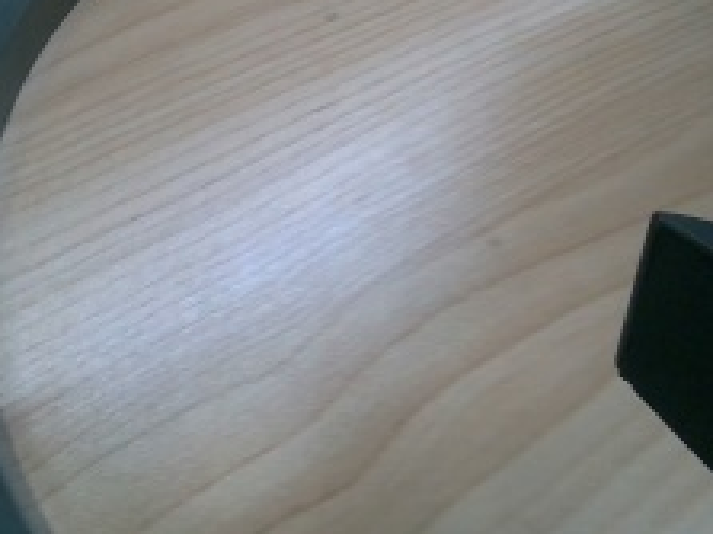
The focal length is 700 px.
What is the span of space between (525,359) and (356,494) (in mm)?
49

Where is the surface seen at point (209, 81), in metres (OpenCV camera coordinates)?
(-0.036, -0.045, 0.164)

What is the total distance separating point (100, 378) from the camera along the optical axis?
0.14m

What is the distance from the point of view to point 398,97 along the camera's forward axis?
0.18 m

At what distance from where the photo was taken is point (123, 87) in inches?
6.19

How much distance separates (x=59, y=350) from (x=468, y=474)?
0.09 meters

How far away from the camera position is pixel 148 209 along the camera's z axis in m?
0.15

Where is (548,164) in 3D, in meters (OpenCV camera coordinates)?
(0.046, -0.025, 0.181)

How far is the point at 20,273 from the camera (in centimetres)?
13.7

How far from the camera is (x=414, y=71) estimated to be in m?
0.18

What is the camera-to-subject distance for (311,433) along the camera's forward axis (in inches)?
5.66

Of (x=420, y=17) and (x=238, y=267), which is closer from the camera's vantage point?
(x=238, y=267)

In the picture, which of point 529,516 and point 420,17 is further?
point 420,17

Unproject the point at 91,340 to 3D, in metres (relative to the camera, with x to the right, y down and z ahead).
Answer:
(-0.055, 0.015, 0.137)

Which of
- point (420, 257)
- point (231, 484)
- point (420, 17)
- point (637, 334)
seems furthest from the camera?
point (420, 17)

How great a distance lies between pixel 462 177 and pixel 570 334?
0.04m

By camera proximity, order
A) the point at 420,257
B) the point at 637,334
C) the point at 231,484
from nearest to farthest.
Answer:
the point at 637,334
the point at 231,484
the point at 420,257

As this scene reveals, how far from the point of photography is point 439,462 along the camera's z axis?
0.15 meters

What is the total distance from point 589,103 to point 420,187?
0.06 metres

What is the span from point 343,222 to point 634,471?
0.08 meters

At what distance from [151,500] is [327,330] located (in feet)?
0.17

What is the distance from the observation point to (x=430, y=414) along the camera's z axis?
152mm
